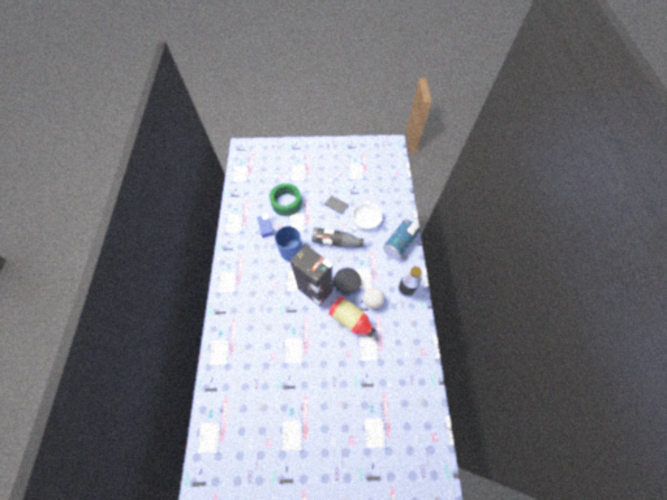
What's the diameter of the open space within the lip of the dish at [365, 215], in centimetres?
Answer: Approximately 9 cm.
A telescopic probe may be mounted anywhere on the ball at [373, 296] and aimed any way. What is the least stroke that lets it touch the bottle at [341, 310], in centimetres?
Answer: Approximately 2 cm.
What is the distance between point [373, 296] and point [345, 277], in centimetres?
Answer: Approximately 10 cm.
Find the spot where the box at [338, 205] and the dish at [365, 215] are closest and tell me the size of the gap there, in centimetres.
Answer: Approximately 3 cm.
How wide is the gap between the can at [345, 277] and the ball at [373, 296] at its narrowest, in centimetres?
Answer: Approximately 2 cm.
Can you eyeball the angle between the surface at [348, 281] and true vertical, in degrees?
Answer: Approximately 90 deg.
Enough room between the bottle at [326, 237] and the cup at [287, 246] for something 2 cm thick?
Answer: Yep.
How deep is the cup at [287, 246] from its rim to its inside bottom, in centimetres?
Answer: Approximately 9 cm.
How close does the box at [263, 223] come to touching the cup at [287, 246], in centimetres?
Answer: Approximately 4 cm.
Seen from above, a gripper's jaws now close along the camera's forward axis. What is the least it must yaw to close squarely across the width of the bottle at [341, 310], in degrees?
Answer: Approximately 37 deg.
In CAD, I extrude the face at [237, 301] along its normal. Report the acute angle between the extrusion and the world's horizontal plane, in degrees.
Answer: Approximately 90 deg.
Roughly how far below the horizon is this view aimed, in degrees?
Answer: Approximately 64 deg.
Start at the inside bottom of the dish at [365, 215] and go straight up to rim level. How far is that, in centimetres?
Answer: Approximately 3 cm.
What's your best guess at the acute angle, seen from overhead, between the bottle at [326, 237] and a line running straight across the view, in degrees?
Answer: Approximately 11 deg.
